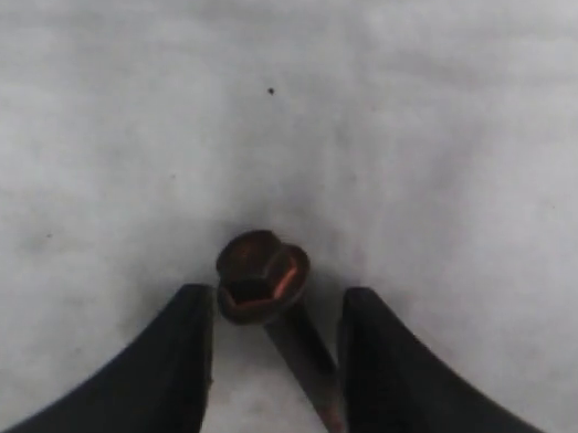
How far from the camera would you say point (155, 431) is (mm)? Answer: 72 mm
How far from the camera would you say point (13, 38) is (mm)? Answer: 92 mm
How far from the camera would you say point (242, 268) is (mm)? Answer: 104 mm
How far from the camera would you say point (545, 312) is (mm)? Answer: 130 mm
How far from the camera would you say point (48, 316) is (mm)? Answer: 126 mm
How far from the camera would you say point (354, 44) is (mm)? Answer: 96 mm
